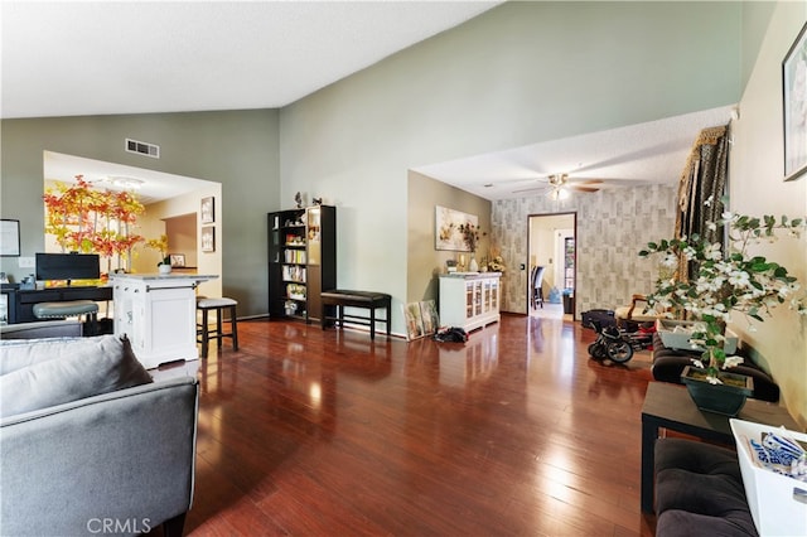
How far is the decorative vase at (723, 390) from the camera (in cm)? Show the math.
Edge pixels: (681, 377), (752, 392)
Actual size ~ 32.7 cm
Size in pixels = sqrt((752 - 681)**2 + (392 - 377)**2) = 73 px
Focal length ~ 340 px
Depth = focal length * actual size / size in pixels = 340 * 32.7 / 73 = 152.3 cm
